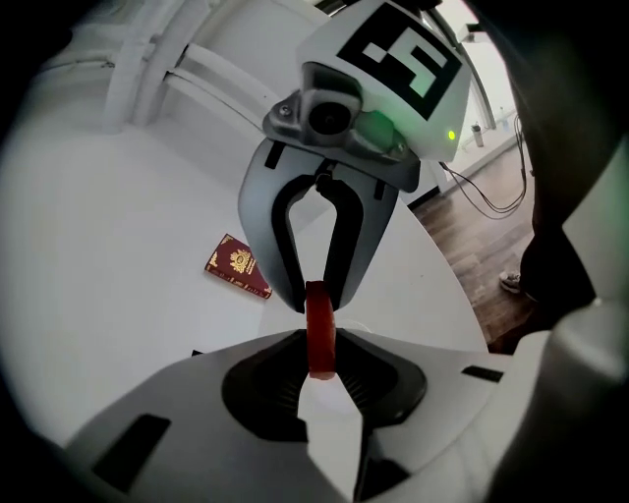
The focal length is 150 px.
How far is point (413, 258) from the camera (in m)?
0.227
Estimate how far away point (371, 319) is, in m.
0.230
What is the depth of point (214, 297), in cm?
45.3
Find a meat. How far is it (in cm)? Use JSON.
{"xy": [319, 329], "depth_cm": 7.2}
